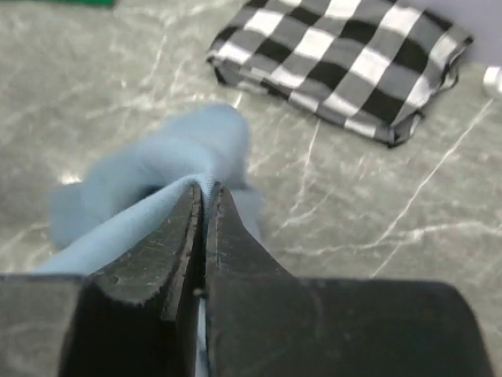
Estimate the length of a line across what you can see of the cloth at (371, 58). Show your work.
Actual span ≈ 29.0 cm
Edge pixels: (242, 10), (446, 87)
Span in the image = √((446 − 242)² + (87 − 10)²) = 218 px
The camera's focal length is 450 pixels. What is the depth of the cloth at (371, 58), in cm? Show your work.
Distance from the camera = focal length × actual span / span in the image = 450 × 29.0 / 218 = 59.9 cm
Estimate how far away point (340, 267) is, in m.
0.509
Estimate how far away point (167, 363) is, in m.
0.062
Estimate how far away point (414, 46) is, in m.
0.571
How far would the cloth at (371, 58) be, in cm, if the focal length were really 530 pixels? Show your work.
Distance from the camera = focal length × actual span / span in the image = 530 × 29.0 / 218 = 70.5 cm
